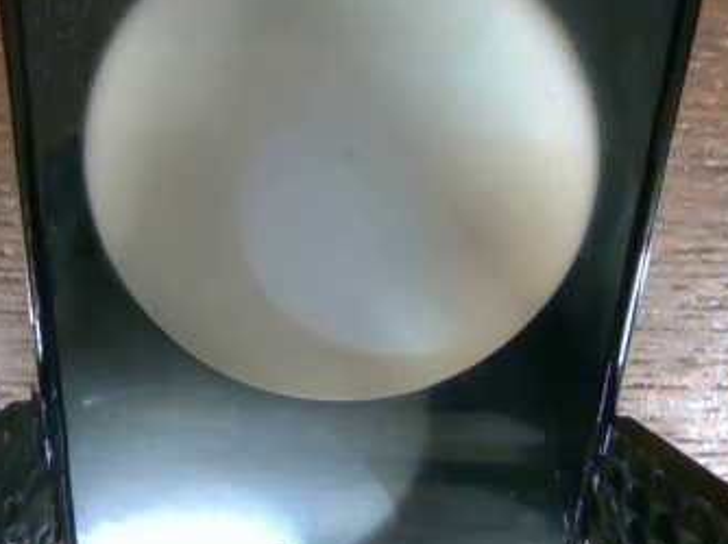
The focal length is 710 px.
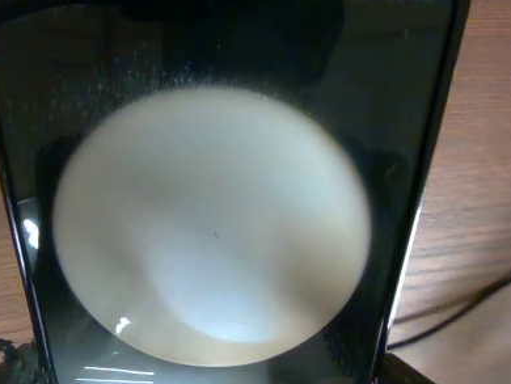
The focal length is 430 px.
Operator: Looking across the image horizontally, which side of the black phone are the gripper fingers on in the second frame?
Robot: left
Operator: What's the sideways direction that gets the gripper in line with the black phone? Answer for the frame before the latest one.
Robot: left
